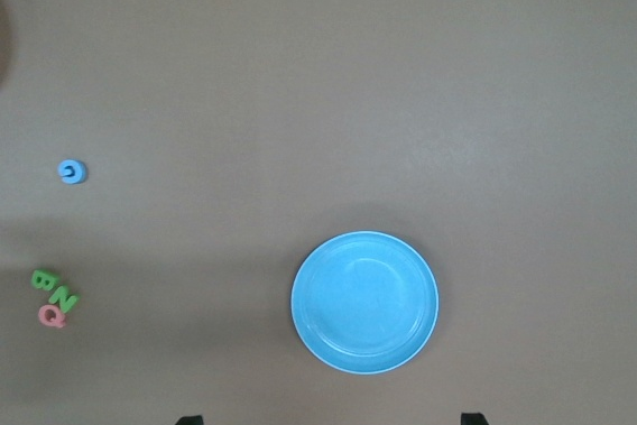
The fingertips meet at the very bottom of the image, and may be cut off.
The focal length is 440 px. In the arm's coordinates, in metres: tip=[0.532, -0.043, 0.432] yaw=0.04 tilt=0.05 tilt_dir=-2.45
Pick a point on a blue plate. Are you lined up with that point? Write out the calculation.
Blue plate: at (365, 293)
Spot straight below the gripper: (363, 260)
Error right in the image ≈ 0.001 m
Error up in the image ≈ -0.046 m
Image right, in the arm's axes = (cos(yaw), sin(yaw)) = (cos(0.04), sin(0.04)) = (0.999, 0.040)
Image up, in the arm's axes = (-sin(yaw), cos(yaw)) = (-0.040, 0.999)
Move = error right * image right + error up * image up = 0.001 * (0.999, 0.040) + (-0.046) * (-0.040, 0.999) = (0.003, -0.046) m
Goal = tip + move = (0.532, -0.043) + (0.003, -0.046) = (0.535, -0.089) m
Length of the move = sqrt(0.003^2 + (-0.046)^2) = 0.046 m
Lined up (within 0.02 m)? 0.046 >= 0.02, so no
